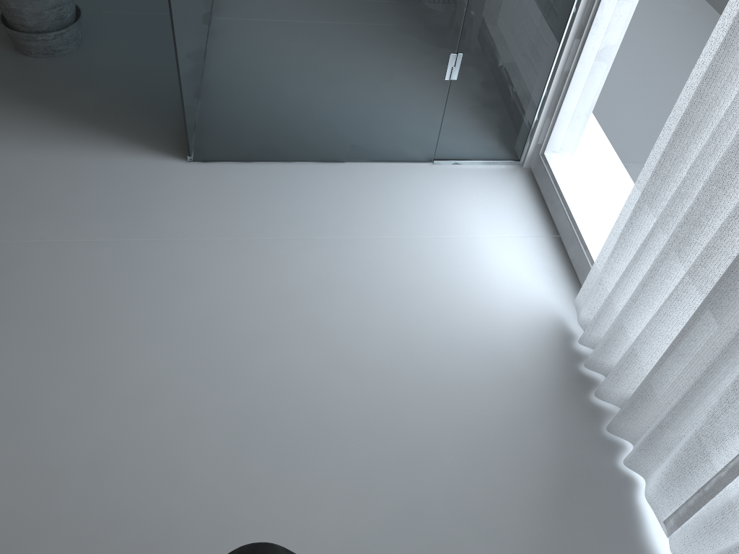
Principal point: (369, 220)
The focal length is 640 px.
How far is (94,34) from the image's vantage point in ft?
8.71

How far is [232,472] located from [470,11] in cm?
139

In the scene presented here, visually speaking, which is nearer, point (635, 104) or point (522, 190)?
point (635, 104)

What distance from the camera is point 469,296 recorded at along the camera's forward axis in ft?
6.11

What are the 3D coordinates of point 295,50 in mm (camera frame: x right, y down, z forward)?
(-220, -506, 1895)

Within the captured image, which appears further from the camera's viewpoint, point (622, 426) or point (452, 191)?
point (452, 191)

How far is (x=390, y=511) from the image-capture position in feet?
4.62

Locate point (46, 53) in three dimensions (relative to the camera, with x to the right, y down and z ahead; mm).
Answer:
(-1260, -650, 2487)

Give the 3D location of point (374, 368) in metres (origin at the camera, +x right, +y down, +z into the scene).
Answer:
(0.01, 0.39, 1.66)

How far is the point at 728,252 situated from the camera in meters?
1.21

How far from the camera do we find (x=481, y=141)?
223cm

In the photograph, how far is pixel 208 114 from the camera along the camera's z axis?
2022mm

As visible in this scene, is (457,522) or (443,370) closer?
(457,522)

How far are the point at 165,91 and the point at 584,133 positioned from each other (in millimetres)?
1527

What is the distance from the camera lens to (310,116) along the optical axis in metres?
2.07

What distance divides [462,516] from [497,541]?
86 mm

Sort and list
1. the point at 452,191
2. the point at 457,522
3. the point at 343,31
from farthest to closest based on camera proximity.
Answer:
the point at 452,191 > the point at 343,31 > the point at 457,522

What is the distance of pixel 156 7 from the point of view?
9.40 feet

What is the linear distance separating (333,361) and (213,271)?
453 mm

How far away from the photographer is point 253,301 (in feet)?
5.81

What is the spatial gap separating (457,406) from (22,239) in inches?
51.9

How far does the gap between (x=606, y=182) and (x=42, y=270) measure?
163 centimetres

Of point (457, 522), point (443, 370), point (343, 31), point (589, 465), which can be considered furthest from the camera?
point (343, 31)
